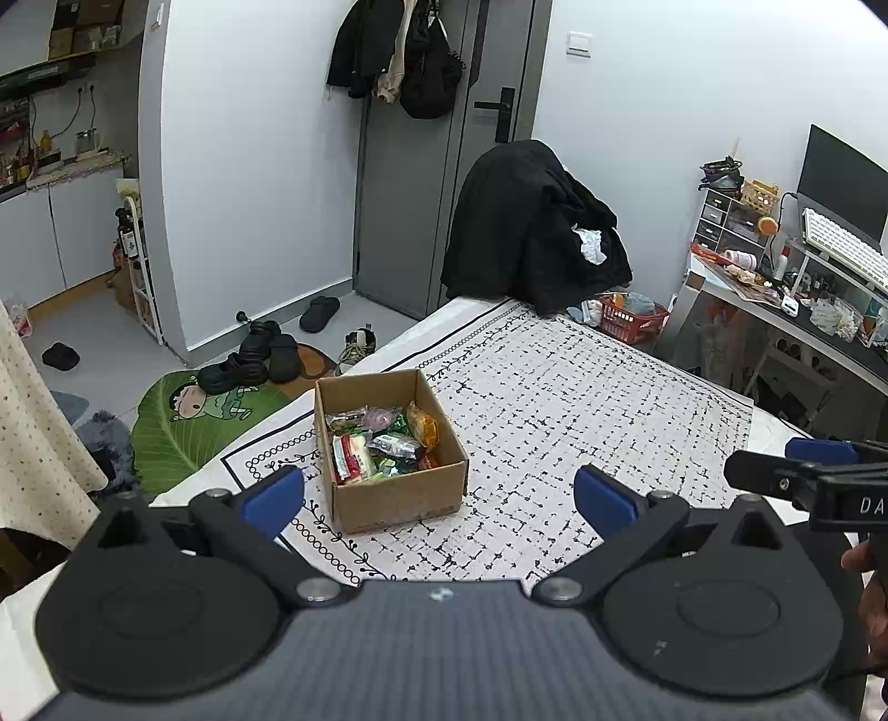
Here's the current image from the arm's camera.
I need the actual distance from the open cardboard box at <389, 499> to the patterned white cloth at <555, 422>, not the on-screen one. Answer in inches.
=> about 13.0 inches
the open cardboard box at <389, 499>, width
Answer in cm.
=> about 16.1 centimeters
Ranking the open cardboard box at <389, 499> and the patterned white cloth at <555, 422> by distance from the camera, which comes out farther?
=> the patterned white cloth
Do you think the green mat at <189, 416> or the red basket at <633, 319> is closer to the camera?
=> the red basket
